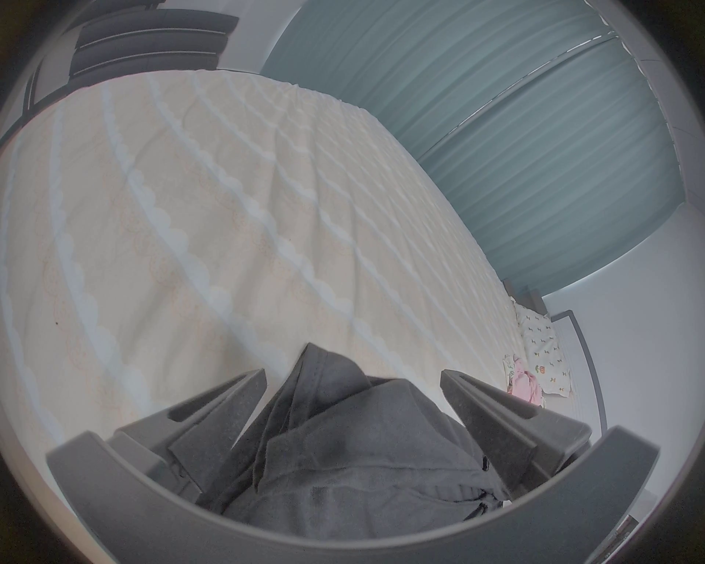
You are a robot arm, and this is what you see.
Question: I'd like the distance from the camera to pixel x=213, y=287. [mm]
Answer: 118 mm

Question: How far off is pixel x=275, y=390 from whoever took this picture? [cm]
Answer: 11.7 cm

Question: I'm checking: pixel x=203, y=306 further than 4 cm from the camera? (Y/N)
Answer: Y

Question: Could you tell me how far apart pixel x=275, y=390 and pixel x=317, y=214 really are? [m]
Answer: 0.182 m

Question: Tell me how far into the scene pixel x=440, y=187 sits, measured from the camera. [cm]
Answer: 124.8 cm

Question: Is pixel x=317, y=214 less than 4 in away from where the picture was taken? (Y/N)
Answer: N

